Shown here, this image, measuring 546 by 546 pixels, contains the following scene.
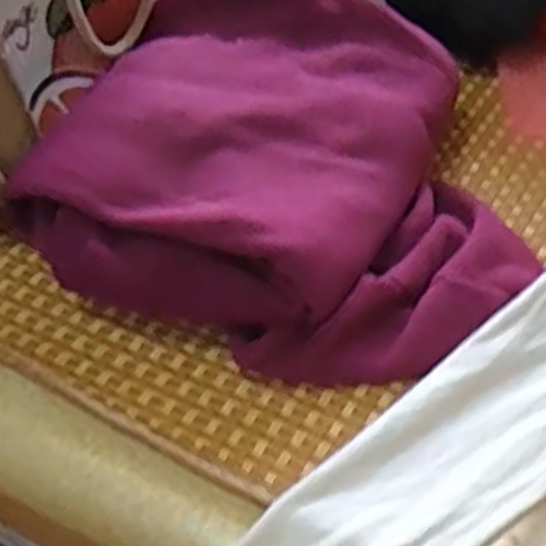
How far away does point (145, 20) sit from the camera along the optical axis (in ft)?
2.244

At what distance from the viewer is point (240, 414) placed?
19.70 inches

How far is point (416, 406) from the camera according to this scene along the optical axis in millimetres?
473

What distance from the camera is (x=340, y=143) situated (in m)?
0.564

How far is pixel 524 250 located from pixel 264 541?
0.822 feet

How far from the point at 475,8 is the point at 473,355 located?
0.356 meters

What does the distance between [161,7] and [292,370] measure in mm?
322

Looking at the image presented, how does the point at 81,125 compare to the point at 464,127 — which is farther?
the point at 464,127

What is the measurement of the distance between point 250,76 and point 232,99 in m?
0.027

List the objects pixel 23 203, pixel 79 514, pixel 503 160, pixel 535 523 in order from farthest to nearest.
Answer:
pixel 503 160, pixel 23 203, pixel 79 514, pixel 535 523

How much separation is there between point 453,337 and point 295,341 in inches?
3.74

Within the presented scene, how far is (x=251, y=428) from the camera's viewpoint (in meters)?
0.493

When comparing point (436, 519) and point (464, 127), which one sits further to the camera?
point (464, 127)

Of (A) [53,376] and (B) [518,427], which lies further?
(A) [53,376]

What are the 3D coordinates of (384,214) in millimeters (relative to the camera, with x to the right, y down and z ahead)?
(70, -37, 542)

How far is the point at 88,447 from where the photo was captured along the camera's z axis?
1.618 feet

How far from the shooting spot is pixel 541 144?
657 millimetres

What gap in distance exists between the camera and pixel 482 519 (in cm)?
42.4

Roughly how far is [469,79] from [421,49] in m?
0.094

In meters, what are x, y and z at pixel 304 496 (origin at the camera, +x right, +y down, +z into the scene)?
(0.016, 0.117, 0.444)

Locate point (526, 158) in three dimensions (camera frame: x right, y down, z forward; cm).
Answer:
(19.2, -8.7, 64.9)

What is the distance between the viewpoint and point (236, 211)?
519mm

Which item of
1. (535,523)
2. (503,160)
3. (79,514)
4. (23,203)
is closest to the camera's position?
(535,523)
